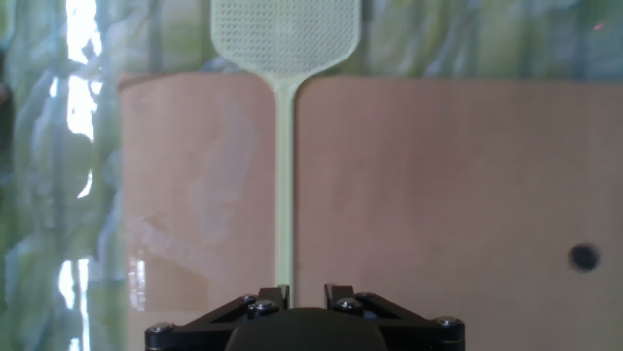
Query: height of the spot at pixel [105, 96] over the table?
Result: 0.000 m.
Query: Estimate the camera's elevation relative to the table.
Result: 0.314 m.
